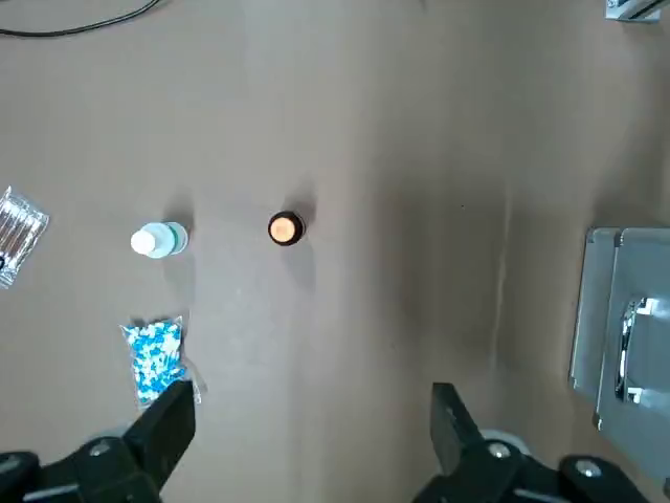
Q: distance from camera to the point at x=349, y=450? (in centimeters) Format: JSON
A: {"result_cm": 62.4}
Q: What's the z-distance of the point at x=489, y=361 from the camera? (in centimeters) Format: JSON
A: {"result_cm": 61.8}
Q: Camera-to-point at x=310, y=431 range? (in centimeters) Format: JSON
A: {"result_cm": 62.0}
